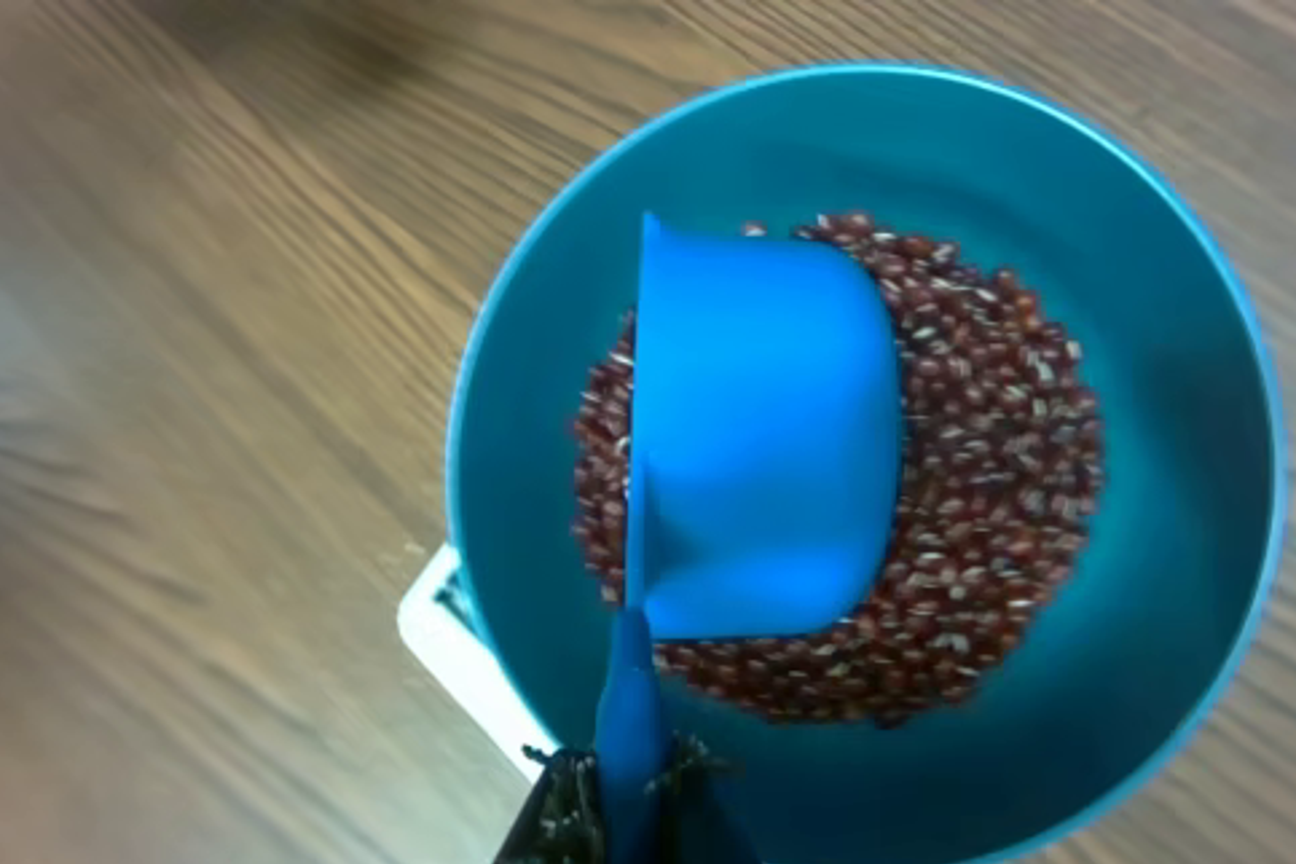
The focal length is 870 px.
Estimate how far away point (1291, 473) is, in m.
0.242
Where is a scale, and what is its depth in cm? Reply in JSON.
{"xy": [441, 623], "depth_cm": 29.7}
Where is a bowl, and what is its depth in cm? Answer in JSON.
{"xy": [1171, 296], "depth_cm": 17.2}
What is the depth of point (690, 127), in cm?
19.2
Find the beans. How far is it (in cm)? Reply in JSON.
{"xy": [999, 548], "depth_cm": 21.6}
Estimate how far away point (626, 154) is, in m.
0.193
